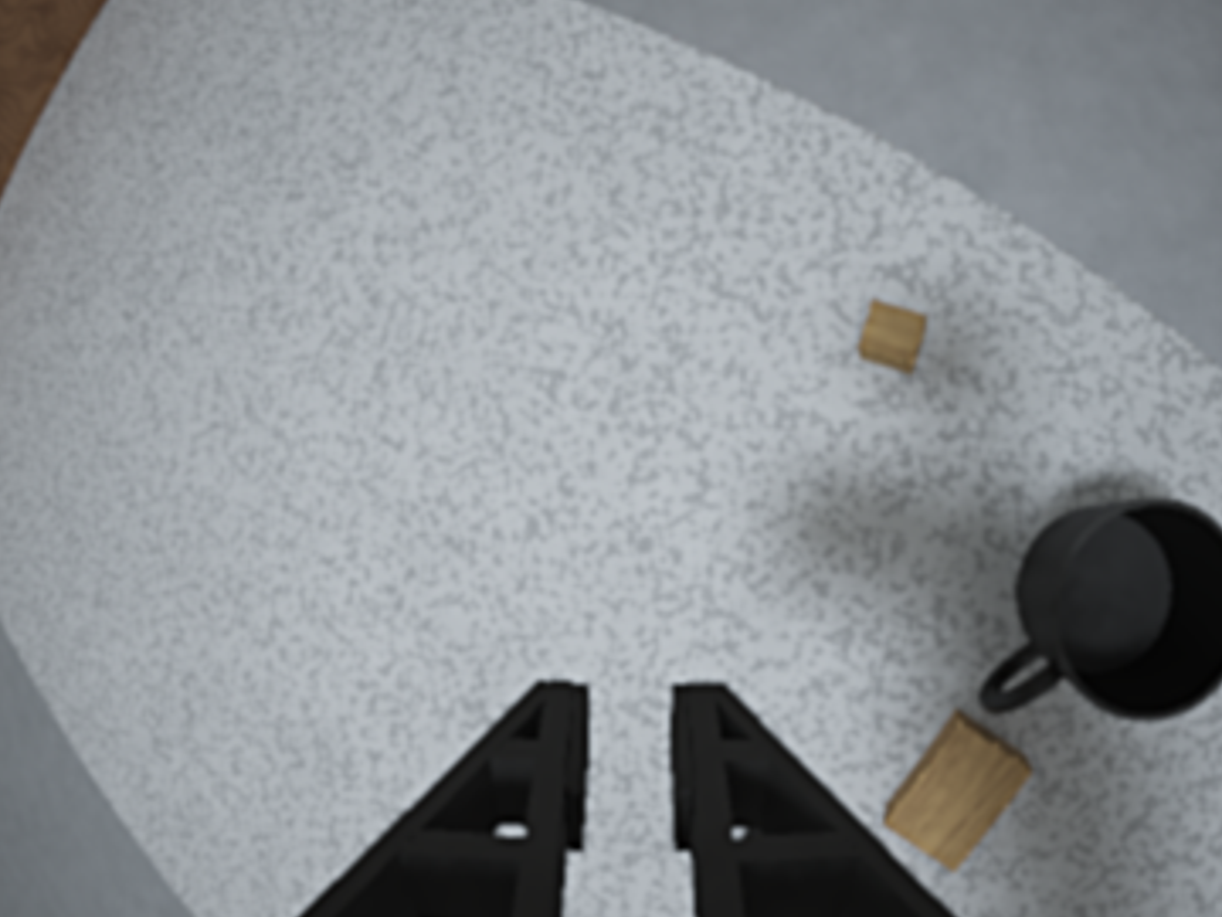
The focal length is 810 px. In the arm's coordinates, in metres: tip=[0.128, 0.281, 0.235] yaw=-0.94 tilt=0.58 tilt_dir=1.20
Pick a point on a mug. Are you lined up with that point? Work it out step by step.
Mug: pixel (1128, 609)
Spot straight below the gripper: (838, 578)
Offset right in the image ≈ 0.154 m
Offset up in the image ≈ -0.015 m
Image right, in the arm's axes = (cos(yaw), sin(yaw)) = (cos(-0.94), sin(-0.94)) = (0.590, -0.808)
Image up, in the arm's axes = (-sin(yaw), cos(yaw)) = (0.808, 0.590)
Move = offset right × image right + offset up × image up = 0.154 × (0.590, -0.808) + (-0.015) × (0.808, 0.590) = (0.079, -0.133) m
New position = tip + move = (0.128, 0.281) + (0.079, -0.133) = (0.207, 0.148) m
Distance to move = √(0.079² + (-0.133)²) = 0.155 m
Lined up (within 0.02 m)? 0.155 ≥ 0.02, so no
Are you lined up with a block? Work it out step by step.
Block: pixel (955, 789)
Spot straight below the gripper: (838, 578)
Offset right in the image ≈ 0.065 m
Offset up in the image ≈ -0.101 m
Image right, in the arm's axes = (cos(yaw), sin(yaw)) = (cos(-0.94), sin(-0.94)) = (0.590, -0.808)
Image up, in the arm's axes = (-sin(yaw), cos(yaw)) = (0.808, 0.590)
Move = offset right × image right + offset up × image up = 0.065 × (0.590, -0.808) + (-0.101) × (0.808, 0.590) = (-0.043, -0.112) m
New position = tip + move = (0.128, 0.281) + (-0.043, -0.112) = (0.085, 0.169) m
Distance to move = √((-0.043)² + (-0.112)²) = 0.120 m
Lined up (within 0.02 m)? 0.120 ≥ 0.02, so no
